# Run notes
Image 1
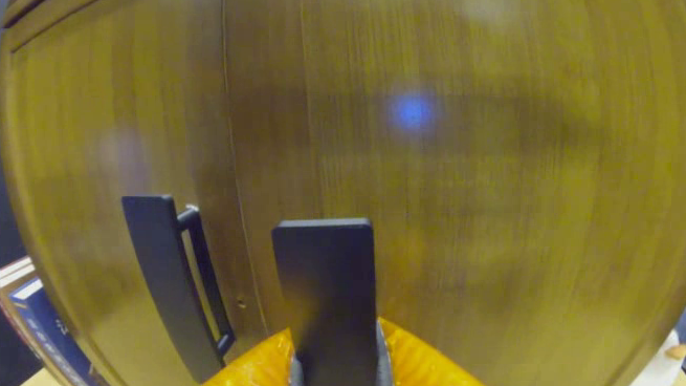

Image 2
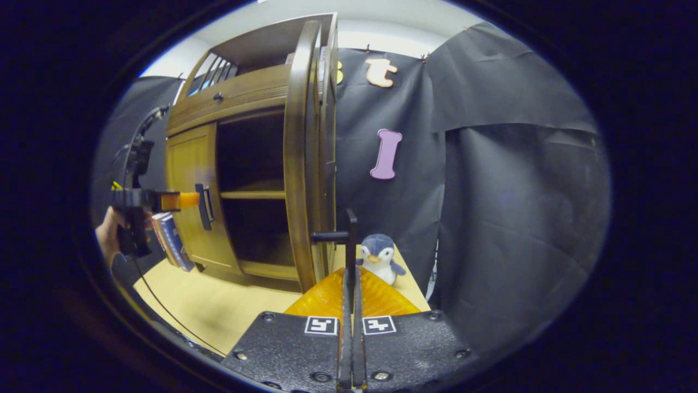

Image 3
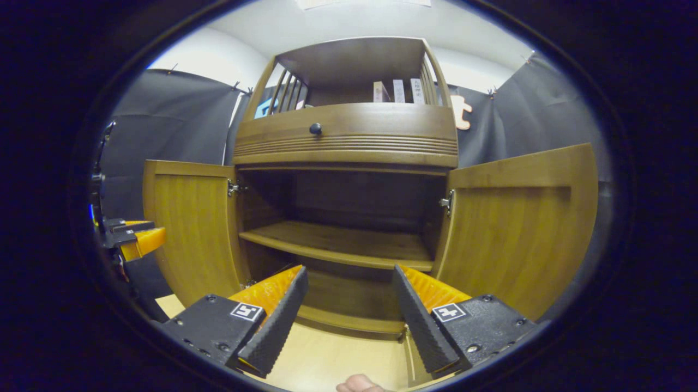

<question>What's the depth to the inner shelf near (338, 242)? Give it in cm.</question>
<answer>Around 44.8 centimetres.</answer>
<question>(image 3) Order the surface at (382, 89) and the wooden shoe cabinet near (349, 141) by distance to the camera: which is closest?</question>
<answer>The wooden shoe cabinet near (349, 141).</answer>
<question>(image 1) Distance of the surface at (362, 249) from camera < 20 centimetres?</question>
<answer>Yes.</answer>
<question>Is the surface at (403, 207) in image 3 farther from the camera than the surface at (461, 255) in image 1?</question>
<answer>Yes.</answer>
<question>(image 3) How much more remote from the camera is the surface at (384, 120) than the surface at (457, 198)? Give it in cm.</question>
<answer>Around 5.6 centimetres.</answer>
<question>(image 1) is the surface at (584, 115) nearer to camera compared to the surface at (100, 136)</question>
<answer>Yes.</answer>
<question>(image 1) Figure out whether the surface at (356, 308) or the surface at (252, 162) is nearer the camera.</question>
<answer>The surface at (356, 308).</answer>
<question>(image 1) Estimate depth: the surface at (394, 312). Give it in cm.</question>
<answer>Around 16.3 centimetres.</answer>
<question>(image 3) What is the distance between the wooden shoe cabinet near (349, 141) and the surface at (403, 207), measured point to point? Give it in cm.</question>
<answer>Around 36.4 centimetres.</answer>
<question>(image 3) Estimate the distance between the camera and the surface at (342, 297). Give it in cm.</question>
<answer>Around 56.3 centimetres.</answer>
